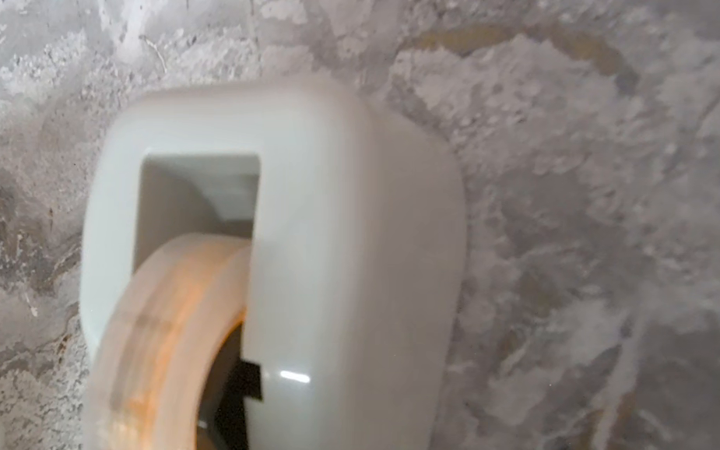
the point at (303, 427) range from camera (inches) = 2.7
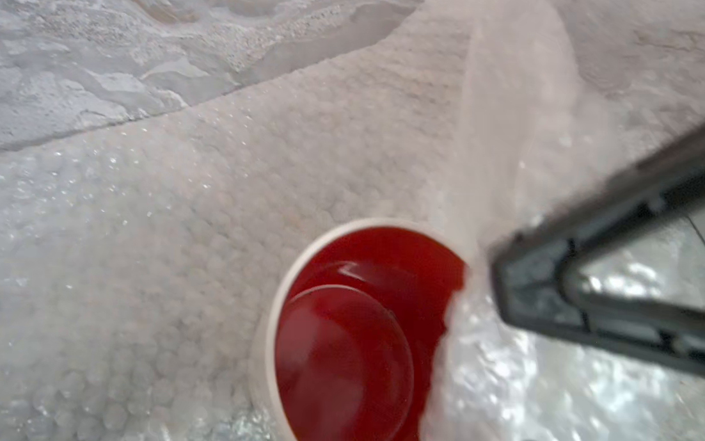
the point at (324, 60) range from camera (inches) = 10.6
